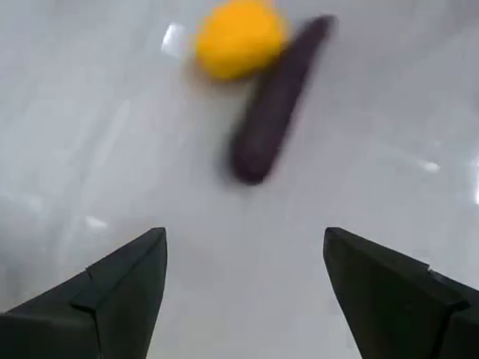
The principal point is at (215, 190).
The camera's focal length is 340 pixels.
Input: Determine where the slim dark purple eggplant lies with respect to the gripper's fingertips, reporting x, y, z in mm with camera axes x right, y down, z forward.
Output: (20, -58, 112)
